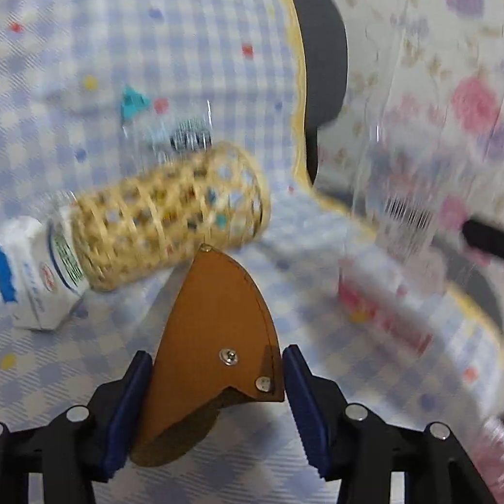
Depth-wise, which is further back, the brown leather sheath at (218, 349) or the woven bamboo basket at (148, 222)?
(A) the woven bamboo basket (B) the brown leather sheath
(A)
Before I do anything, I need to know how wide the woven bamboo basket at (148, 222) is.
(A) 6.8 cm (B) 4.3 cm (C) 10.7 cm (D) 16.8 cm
(A)
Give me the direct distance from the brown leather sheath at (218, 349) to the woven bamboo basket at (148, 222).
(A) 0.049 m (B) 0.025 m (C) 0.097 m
(C)
